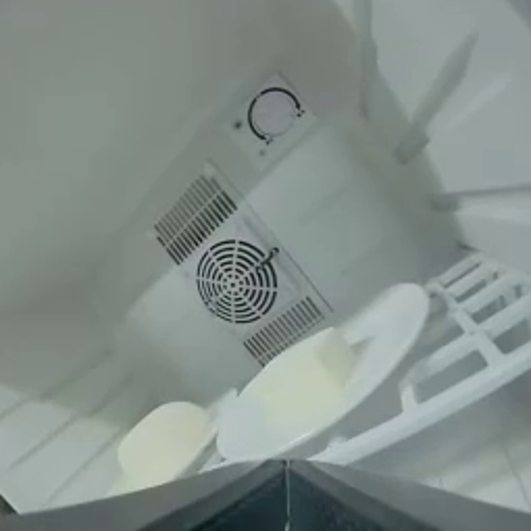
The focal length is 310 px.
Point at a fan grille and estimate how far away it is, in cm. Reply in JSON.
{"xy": [234, 273], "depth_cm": 28.3}
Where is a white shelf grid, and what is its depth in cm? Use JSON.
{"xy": [475, 336], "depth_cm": 11.6}
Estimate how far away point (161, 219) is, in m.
0.294
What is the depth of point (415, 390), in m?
0.116
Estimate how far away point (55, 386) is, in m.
0.260
